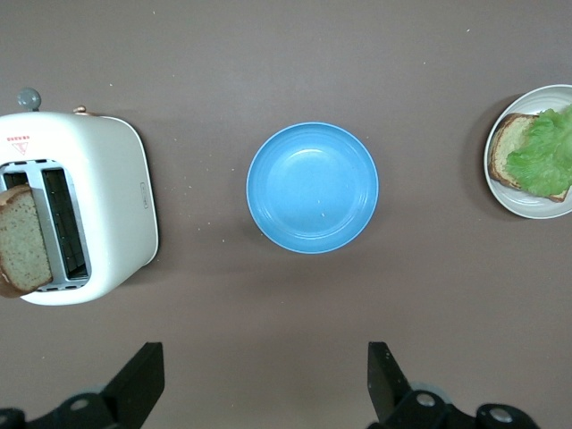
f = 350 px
Q: If the gripper swept sideways toward the toaster, which of its sides, left or right, would the gripper reach last, as seen from the camera?
A: left
Q: With columns numbered from the right edge, is the column shift that would bring the toaster to the centre negative or positive?
A: negative
